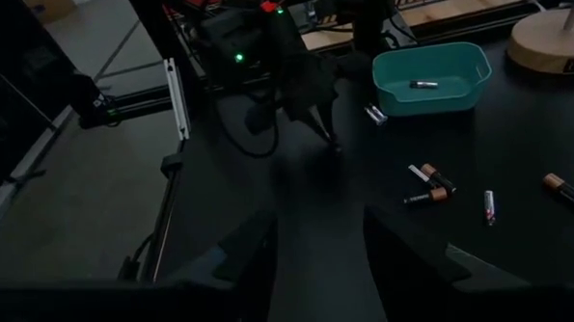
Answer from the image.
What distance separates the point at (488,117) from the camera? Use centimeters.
Looks like 44.6 centimeters.
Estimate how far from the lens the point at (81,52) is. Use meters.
About 3.159 meters.
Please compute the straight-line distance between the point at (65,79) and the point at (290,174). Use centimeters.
~49.4 centimeters
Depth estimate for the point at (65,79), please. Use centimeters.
It's 60.6 centimeters away.
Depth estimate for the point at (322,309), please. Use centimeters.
Roughly 32.7 centimeters.
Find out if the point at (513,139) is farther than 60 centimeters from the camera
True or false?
False.
